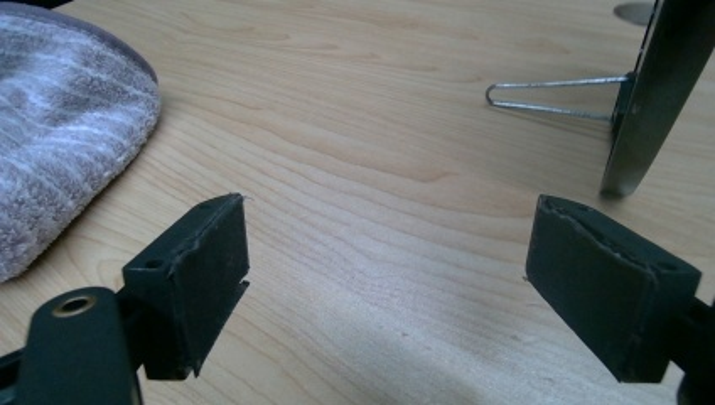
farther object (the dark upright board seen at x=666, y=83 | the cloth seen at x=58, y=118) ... the cloth
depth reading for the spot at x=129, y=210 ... 7.6 inches
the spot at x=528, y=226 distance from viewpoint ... 6.6 inches
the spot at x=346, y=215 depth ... 7.1 inches
